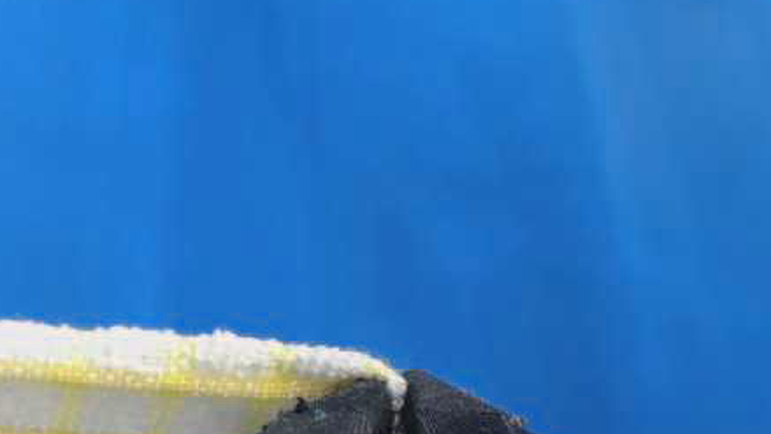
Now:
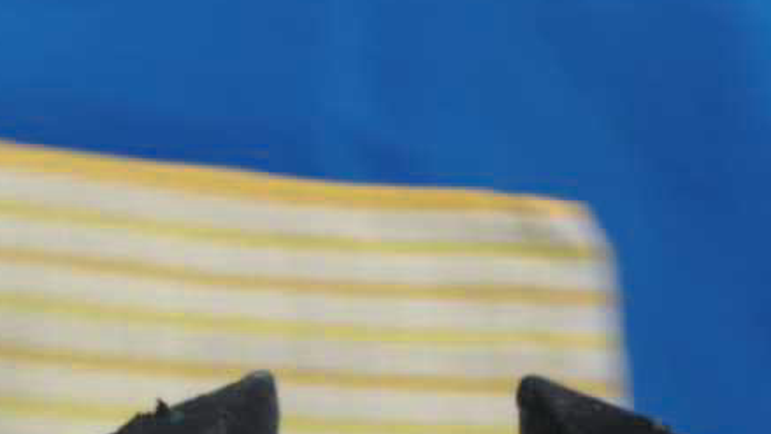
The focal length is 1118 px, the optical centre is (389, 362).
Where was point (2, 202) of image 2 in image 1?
out of view
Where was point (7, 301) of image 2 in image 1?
out of view
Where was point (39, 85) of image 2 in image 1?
out of view
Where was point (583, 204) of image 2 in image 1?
out of view
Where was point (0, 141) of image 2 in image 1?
out of view
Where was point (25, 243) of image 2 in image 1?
out of view
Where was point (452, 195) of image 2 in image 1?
out of view
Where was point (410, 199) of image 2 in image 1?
out of view
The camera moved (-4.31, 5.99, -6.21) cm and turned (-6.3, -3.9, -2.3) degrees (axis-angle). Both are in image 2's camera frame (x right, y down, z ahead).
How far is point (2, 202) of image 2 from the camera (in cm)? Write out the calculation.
Same point in image 1: out of view, so can't triangulate
Depth by eye: about 29.0 cm
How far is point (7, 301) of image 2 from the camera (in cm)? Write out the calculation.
Same point in image 1: out of view, so can't triangulate
Depth by eye: about 28.2 cm
